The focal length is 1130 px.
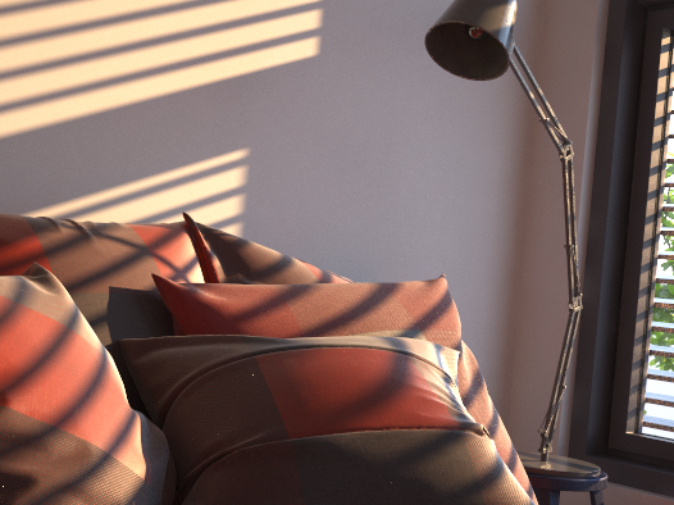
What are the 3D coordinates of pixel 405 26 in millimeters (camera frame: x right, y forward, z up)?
(186, 3147, 620)

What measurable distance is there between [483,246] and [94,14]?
1.41 m

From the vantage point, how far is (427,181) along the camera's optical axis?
323cm

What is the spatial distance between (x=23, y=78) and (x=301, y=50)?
2.57 ft

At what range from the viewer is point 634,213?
11.1ft

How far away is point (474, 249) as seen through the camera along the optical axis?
133 inches

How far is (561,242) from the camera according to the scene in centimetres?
342

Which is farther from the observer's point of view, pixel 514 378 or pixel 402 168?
pixel 514 378

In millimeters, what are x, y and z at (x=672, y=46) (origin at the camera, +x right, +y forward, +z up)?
(970, 3398, 597)

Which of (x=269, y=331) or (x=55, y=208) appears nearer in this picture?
(x=269, y=331)

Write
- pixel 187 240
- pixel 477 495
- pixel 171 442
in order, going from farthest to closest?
1. pixel 187 240
2. pixel 171 442
3. pixel 477 495

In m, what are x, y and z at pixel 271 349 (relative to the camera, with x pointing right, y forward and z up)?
(-0.11, 1.91, -0.16)

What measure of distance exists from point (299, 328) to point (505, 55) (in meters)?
0.83

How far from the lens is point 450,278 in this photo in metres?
3.31

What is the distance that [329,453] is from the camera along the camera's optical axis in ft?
5.53

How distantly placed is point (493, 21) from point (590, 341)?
1.24 meters

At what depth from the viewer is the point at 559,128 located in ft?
9.58

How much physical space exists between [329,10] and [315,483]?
1.63m

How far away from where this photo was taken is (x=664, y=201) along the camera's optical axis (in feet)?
11.1

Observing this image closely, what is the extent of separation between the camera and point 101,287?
6.95 feet

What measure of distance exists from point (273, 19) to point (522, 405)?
4.64 ft

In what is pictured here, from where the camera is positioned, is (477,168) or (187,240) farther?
(477,168)

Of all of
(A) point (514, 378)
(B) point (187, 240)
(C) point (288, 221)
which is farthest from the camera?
(A) point (514, 378)
